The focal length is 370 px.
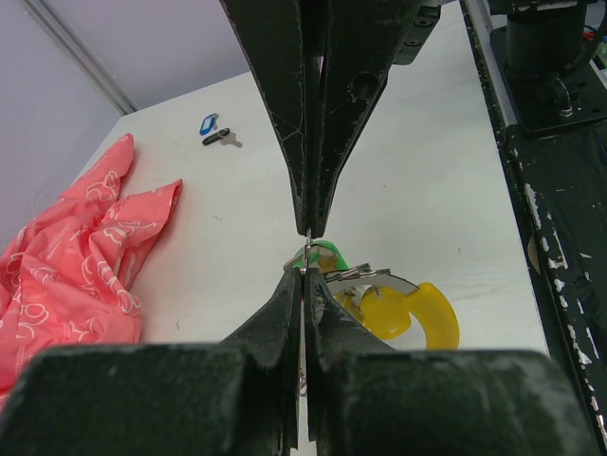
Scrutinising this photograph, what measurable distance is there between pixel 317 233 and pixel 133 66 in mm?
797

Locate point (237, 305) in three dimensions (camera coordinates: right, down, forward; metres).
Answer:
(-0.067, 0.073, 0.345)

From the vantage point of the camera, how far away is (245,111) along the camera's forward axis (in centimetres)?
58.7

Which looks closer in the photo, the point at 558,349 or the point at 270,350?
the point at 270,350

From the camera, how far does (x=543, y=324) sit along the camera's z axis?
235 millimetres

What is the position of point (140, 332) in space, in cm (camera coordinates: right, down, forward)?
(-17.0, 10.6, 37.0)

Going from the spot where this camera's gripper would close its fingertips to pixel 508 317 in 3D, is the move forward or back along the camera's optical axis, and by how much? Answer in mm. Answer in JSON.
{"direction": "forward", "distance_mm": 97}

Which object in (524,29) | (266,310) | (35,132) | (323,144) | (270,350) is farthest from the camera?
(35,132)

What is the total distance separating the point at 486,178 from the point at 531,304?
0.407 ft

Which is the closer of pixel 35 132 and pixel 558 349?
pixel 558 349

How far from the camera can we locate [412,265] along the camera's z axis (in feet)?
0.982

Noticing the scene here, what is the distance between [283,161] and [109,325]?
26.1cm

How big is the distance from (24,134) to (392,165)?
25.70 inches

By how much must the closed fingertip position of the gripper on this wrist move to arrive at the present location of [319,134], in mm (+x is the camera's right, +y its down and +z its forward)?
(6, -50, -27)

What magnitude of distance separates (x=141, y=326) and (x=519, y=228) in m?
0.360

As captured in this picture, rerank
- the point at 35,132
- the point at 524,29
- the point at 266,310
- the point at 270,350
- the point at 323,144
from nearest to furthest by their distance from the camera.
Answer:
the point at 270,350 < the point at 266,310 < the point at 323,144 < the point at 524,29 < the point at 35,132

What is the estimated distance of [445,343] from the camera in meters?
0.183

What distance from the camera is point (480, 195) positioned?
31.6 centimetres

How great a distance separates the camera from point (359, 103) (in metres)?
0.110

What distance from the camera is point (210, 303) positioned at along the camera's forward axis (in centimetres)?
35.9

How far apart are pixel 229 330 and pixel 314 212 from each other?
21.9 centimetres

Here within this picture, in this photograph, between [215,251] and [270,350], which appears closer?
[270,350]

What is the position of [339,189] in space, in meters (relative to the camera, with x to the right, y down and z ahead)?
(0.031, -0.040, 0.389)

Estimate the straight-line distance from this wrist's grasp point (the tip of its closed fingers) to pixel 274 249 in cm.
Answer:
22.5

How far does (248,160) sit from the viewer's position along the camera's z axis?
49.5 cm

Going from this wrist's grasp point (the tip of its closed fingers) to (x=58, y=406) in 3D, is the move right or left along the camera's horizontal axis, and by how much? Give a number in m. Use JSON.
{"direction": "left", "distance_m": 0.018}

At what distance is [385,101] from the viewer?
17.98 inches
